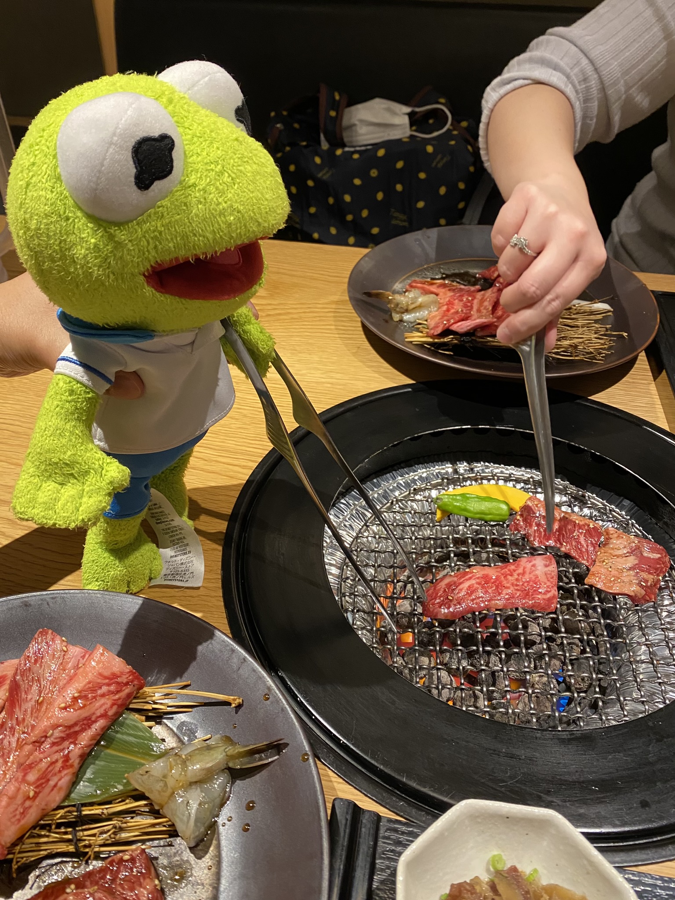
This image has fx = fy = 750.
**Verify: width of the polka dot bag > 40 cm?**
No

**Give me a length estimate for the dried pine needle garnish located at (569, 341). Measure in cm. Roughly is fine.**
18 cm

**Report the longest visible dimension of the grilling meat on grate located at (495, 589). Measure in cm. Roughly is fine.**
8 cm

